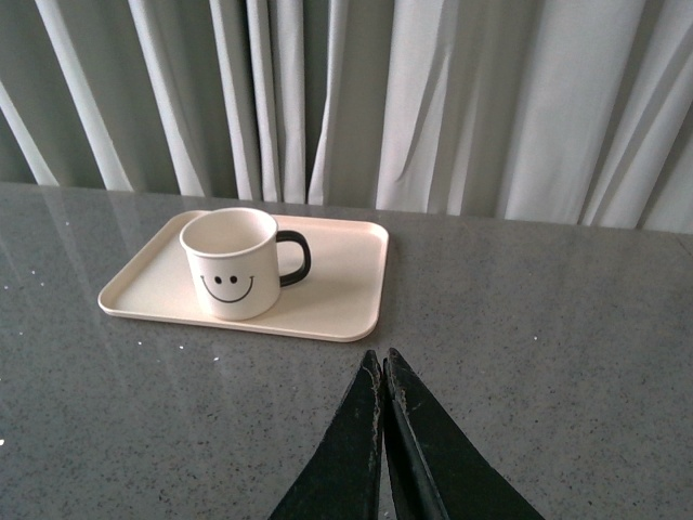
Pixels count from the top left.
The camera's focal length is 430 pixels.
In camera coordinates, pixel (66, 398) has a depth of 373 mm.
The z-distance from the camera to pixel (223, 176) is 706 mm.
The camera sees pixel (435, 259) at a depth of 552 mm.
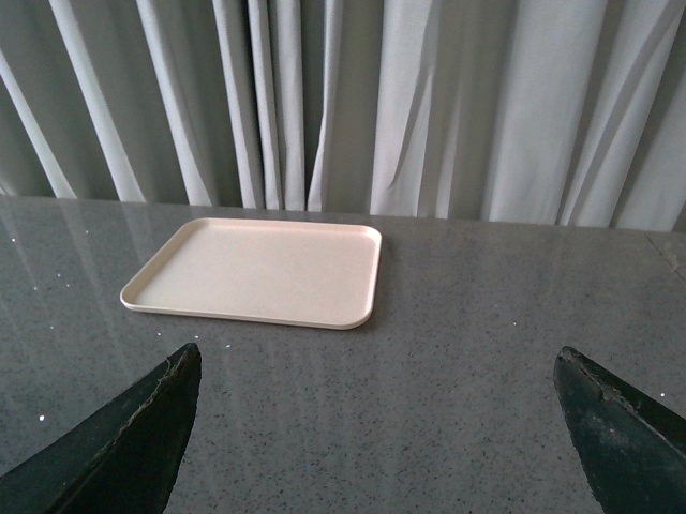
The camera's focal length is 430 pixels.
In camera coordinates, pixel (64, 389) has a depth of 406 mm.
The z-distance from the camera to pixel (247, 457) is 344 mm.
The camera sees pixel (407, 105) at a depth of 572 mm.
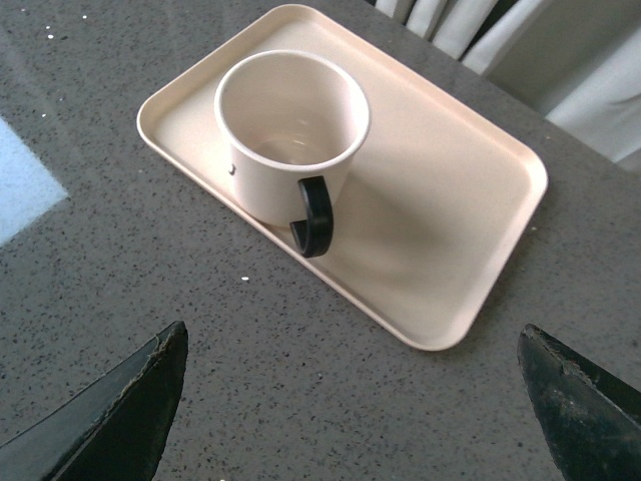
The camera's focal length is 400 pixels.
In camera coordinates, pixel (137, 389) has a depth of 75 mm.
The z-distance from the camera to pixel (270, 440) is 246 mm.
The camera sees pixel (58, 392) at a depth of 239 mm.
